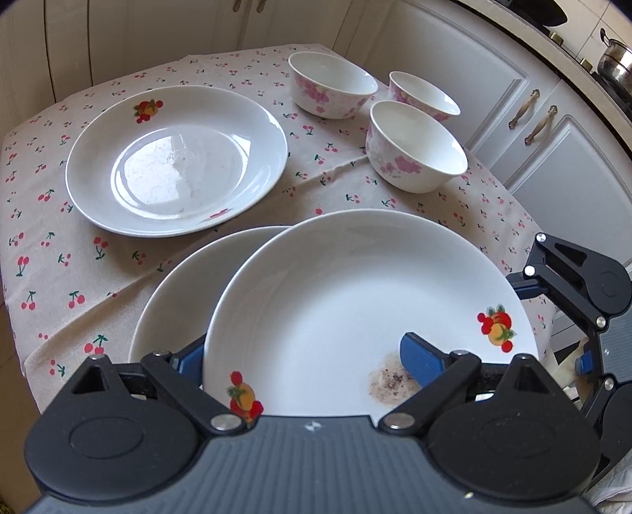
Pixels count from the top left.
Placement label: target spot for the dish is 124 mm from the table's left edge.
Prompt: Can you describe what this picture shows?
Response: A black and grey gripper with blue tips is at a white dish on a table covered with a patterned cloth, with more dishes and bowls nearby in a kitchen.

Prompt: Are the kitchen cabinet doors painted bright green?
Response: No, the cabinet doors are white.

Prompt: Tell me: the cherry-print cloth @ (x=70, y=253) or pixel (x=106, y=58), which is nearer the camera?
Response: cherry-print cloth @ (x=70, y=253)

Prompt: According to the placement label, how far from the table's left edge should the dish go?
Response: 124 mm

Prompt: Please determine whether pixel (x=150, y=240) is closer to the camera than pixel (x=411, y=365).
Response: no

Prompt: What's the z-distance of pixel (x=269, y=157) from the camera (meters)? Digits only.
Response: 0.223

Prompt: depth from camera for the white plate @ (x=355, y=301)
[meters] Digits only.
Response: 0.171

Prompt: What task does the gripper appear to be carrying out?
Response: Picking up or handling a dish

